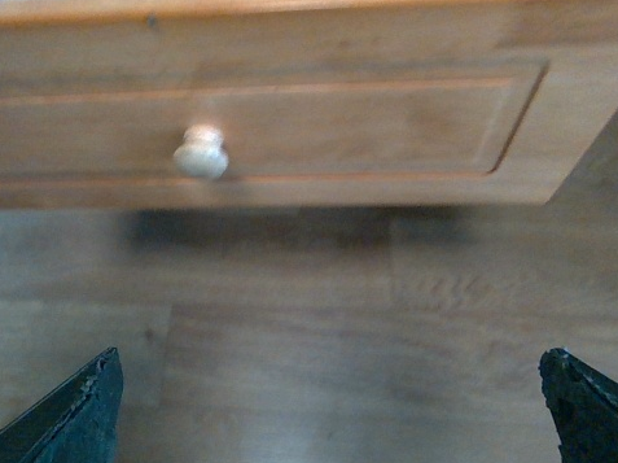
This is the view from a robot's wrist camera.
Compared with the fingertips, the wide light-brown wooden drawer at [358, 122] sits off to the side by 27mm right.
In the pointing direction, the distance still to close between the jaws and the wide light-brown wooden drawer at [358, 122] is 156mm.
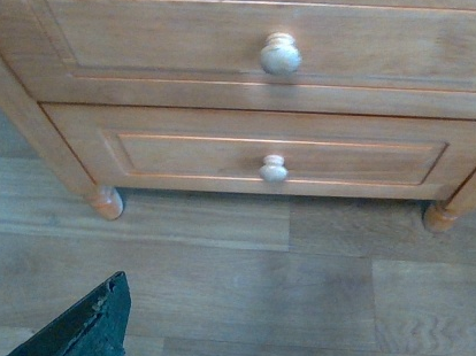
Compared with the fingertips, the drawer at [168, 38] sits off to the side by 73mm left.
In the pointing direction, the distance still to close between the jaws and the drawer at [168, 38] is 218mm.
